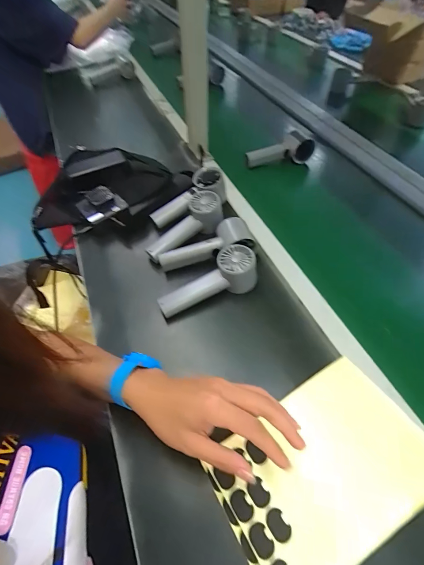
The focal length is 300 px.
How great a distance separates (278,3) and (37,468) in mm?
2182

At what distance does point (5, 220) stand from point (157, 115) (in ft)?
4.379

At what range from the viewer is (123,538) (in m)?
0.358

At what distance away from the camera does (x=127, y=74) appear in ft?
3.340

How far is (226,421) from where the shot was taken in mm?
246

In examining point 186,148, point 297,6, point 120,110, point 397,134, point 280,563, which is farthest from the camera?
point 297,6

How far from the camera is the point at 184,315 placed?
1.487ft

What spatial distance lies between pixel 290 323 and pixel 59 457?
0.310 metres

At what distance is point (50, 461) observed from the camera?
23.8cm

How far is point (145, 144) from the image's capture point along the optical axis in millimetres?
863

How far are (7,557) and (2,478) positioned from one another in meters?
0.045

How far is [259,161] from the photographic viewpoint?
67.7 cm

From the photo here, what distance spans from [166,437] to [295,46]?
1.725 meters

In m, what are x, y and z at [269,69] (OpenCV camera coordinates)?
(0.214, -0.795, 1.098)

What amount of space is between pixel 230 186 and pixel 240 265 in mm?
253

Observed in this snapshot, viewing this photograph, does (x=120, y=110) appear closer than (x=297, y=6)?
Yes

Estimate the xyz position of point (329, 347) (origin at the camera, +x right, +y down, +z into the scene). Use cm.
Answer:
(15.8, 8.8, 39.7)

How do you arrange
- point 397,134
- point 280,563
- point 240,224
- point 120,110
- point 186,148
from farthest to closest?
point 120,110
point 397,134
point 186,148
point 240,224
point 280,563

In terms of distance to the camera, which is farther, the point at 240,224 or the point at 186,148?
the point at 186,148

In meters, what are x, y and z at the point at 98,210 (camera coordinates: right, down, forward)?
(-0.214, -0.136, 0.558)

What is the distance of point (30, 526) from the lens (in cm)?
20.9

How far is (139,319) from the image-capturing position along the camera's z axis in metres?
0.446

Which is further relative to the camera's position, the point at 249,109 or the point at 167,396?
the point at 249,109
